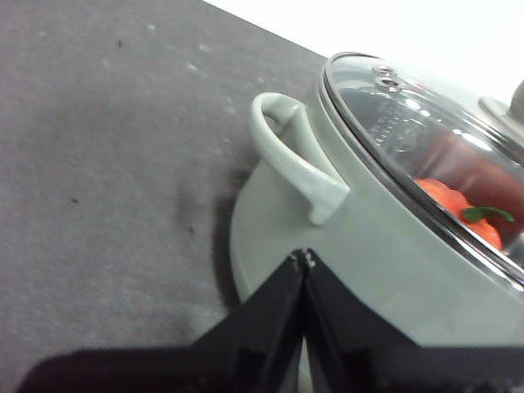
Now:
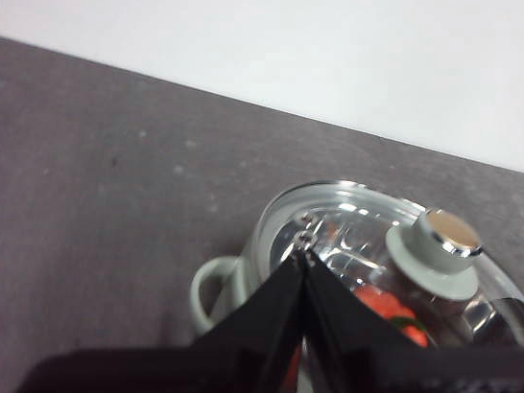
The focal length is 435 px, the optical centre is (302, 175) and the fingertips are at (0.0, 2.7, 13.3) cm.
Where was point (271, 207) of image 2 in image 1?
[333, 63]
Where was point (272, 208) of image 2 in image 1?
[334, 64]
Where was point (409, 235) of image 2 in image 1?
[516, 91]
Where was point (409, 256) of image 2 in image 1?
[513, 118]
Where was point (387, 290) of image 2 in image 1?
[453, 187]
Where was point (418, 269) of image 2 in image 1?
out of view
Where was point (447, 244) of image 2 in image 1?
out of view
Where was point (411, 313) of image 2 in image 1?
[484, 204]
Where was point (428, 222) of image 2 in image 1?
out of view
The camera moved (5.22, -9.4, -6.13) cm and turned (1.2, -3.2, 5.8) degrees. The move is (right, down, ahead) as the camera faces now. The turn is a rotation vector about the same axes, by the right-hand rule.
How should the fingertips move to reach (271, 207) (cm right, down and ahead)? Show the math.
Same point in image 1: (333, 63)
Lens distortion: small
With the camera's turn undone = (333, 63) rotated by (-1.2, 3.2, -5.8) degrees = (346, 68)
Parallax in y = 68 − 207 = -139 px
Pixels from centre = 68 − 175 = -107 px
Depth = (focal length × move down − pixels from centre × move ahead) / parallax = (435 × (-9.4) − (-107) × (-6.13)) / (-139) = (-4089 − 655.91) / (-139) = -4744.91 / (-139) = 34.1 cm
Right of the camera = (x − centre x) × depth / focal length = (271 − 302) × 34.1 / 435 = -2.4 cm
Down from the camera = (y − centre y) × depth / focal length = (207 − 175) × 34.1 / 435 = 2.5 cm
Offset = (right, down, depth) − fingertips = (-2.4, 2.5, 34.1) − (0.0, 2.7, 13.3) = (-2.4, -0.2, 20.8) cm
Would the fingertips close on that exact spot? no
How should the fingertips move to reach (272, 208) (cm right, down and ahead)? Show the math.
Same point in image 1: (334, 64)
Lens distortion: small
With the camera's turn undone = (334, 64) rotated by (-1.2, 3.2, -5.8) degrees = (347, 69)
Parallax in y = 69 − 208 = -139 px
Pixels from centre = 69 − 175 = -106 px
Depth = (focal length × move down − pixels from centre × move ahead) / parallax = (435 × (-9.4) − (-106) × (-6.13)) / (-139) = (-4089 − 649.78) / (-139) = -4738.78 / (-139) = 34.1 cm
Right of the camera = (x − centre x) × depth / focal length = (272 − 302) × 34.1 / 435 = -2.4 cm
Down from the camera = (y − centre y) × depth / focal length = (208 − 175) × 34.1 / 435 = 2.6 cm
Offset = (right, down, depth) − fingertips = (-2.4, 2.6, 34.1) − (0.0, 2.7, 13.3) = (-2.4, -0.1, 20.8) cm
Would the fingertips close on that exact spot? no
